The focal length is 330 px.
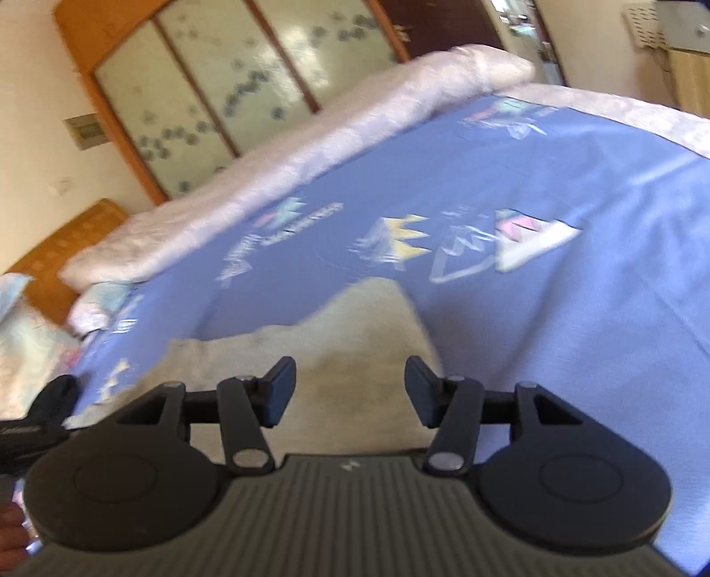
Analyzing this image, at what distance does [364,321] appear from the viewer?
230mm

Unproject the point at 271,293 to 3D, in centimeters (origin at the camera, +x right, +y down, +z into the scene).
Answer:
(-10.5, 1.0, 44.6)

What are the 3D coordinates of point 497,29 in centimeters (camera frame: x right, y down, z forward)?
(117.0, -201.6, 183.6)

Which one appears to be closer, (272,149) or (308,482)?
(308,482)

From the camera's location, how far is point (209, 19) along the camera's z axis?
1.515 meters

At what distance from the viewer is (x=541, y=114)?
1.568ft

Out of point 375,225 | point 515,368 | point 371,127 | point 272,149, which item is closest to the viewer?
point 515,368

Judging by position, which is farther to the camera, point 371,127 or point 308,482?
point 371,127

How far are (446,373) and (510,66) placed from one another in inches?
34.98

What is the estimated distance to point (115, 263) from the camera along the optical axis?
1041mm

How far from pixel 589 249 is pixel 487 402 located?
8.28 inches

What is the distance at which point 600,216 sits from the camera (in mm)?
232

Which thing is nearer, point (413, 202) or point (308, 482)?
point (308, 482)

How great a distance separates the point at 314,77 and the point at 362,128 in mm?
1404

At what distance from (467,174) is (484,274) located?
0.759 ft

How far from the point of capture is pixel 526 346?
190 millimetres

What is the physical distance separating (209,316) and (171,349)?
122mm

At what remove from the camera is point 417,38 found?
181.0 cm

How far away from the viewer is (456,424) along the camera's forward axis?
69 millimetres

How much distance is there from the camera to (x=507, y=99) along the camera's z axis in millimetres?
648

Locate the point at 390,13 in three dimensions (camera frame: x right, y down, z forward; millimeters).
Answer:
(284, -1844, 1691)

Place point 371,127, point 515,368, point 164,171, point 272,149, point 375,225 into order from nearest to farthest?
1. point 515,368
2. point 375,225
3. point 371,127
4. point 272,149
5. point 164,171

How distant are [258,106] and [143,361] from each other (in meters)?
1.925
